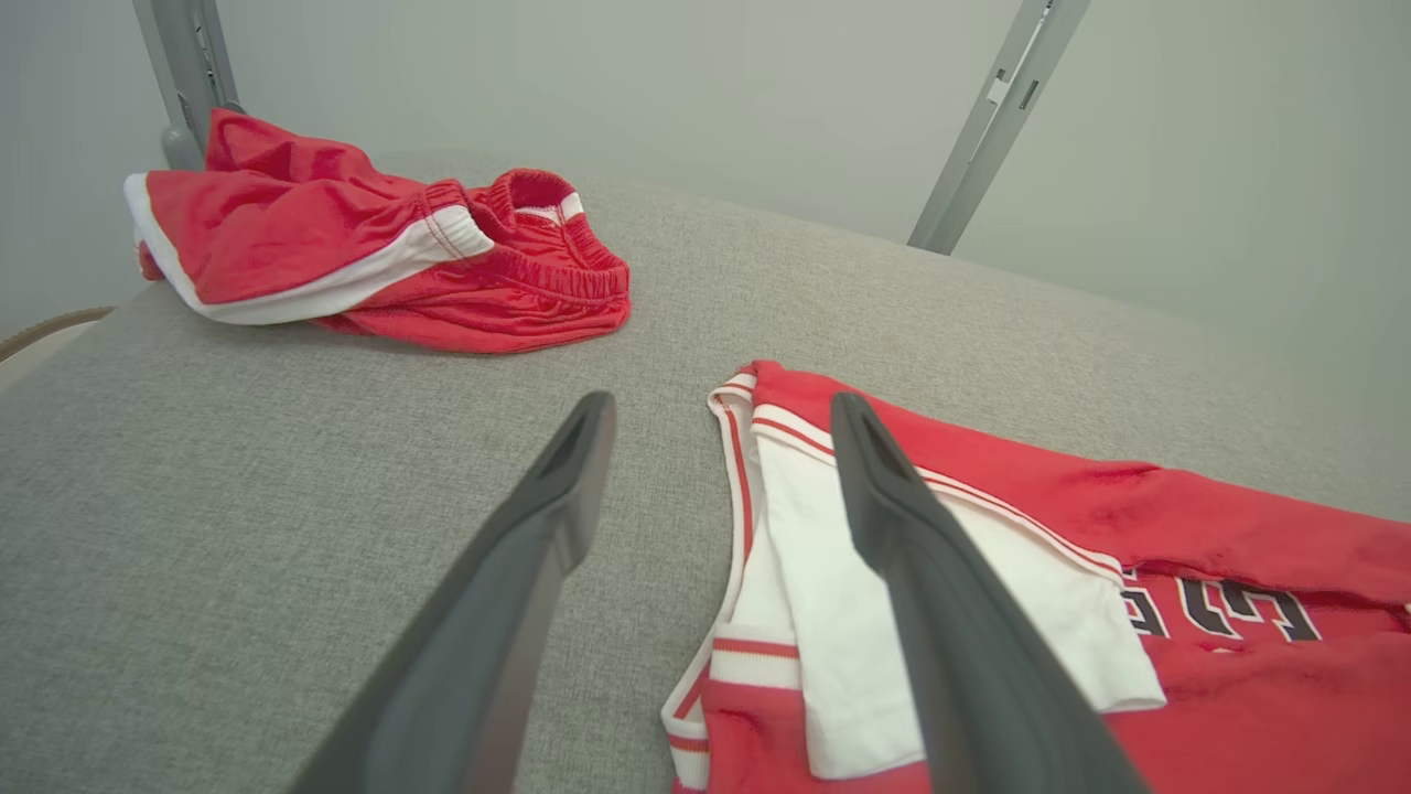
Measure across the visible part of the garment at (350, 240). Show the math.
Real size ≈ 26.0 cm
Opposite edges: (125, 197), (628, 293)
Size in the image = √((628 − 125)² + (293 − 197)²) = 512 px
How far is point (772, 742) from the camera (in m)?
0.16
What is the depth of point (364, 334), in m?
0.25
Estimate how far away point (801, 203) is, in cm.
77.4
